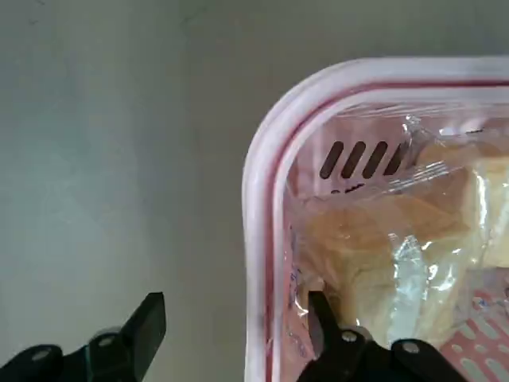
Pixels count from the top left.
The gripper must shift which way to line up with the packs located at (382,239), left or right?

right

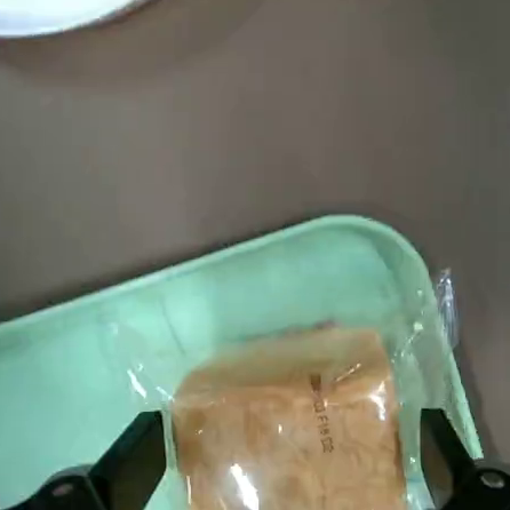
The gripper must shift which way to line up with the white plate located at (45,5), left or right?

left

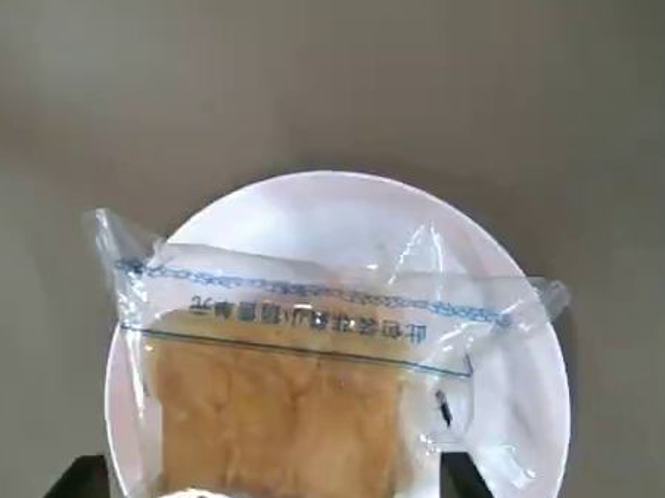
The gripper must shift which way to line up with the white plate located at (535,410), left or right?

right

